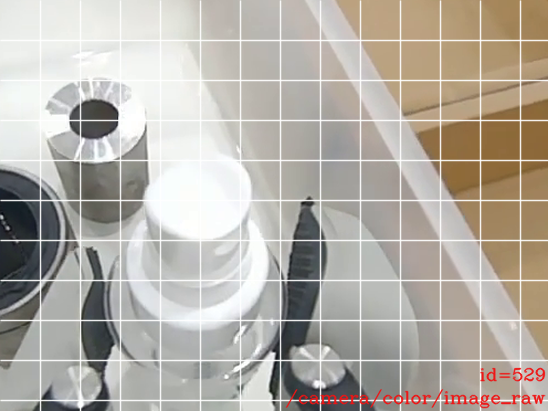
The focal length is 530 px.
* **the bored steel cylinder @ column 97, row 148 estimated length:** 6 cm
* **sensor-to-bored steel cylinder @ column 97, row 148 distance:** 19 cm
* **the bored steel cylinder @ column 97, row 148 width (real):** 3 cm
